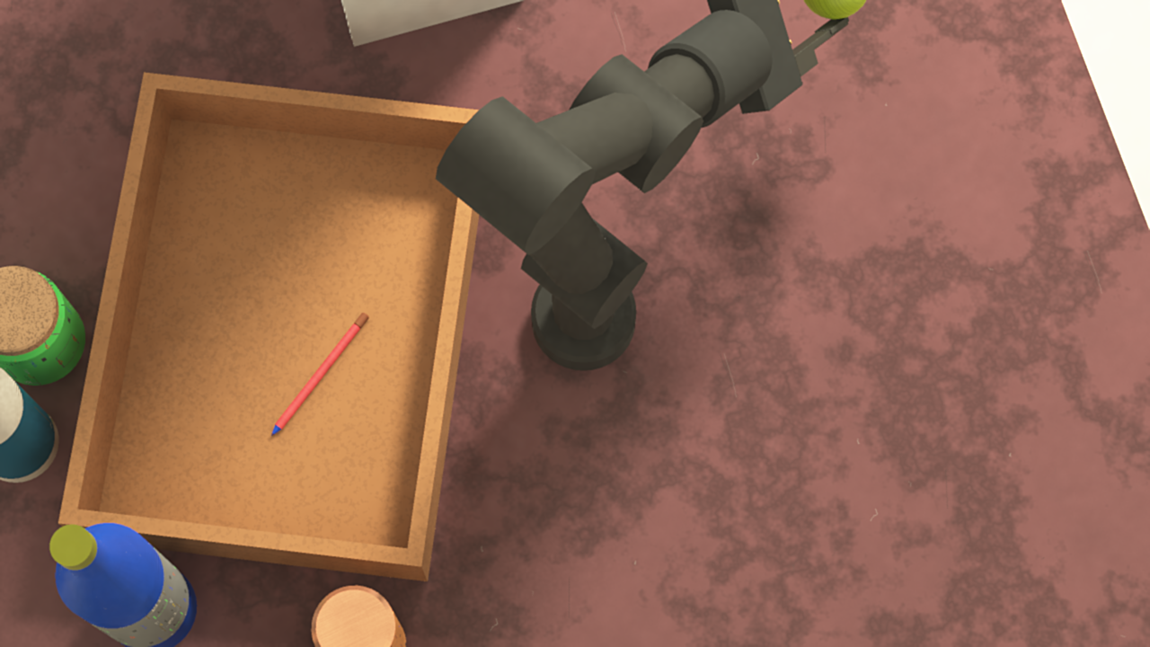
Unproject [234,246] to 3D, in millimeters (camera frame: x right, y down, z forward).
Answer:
(-301, -68, 1890)

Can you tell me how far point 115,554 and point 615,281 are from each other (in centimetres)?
43.6

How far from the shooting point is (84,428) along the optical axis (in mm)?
1771

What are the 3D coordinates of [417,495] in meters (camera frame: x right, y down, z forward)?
(-0.129, 0.141, 1.755)

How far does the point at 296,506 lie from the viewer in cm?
182.6

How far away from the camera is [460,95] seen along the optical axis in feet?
6.342

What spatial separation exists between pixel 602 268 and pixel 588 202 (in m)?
0.268

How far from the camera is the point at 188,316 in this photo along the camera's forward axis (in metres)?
1.873

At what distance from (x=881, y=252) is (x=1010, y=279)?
11.5cm

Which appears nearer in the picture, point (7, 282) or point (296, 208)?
point (7, 282)

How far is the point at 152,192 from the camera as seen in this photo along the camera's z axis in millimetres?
1883

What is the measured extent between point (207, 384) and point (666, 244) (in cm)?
42.0

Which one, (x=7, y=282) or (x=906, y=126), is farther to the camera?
(x=906, y=126)

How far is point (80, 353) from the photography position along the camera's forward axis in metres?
1.855

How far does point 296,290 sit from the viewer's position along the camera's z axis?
1879 millimetres

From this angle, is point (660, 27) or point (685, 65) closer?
point (685, 65)

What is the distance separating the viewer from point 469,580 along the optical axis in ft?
5.941

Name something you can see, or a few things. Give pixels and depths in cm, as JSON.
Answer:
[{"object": "bottle", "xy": [122, 585], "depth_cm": 159.3}]
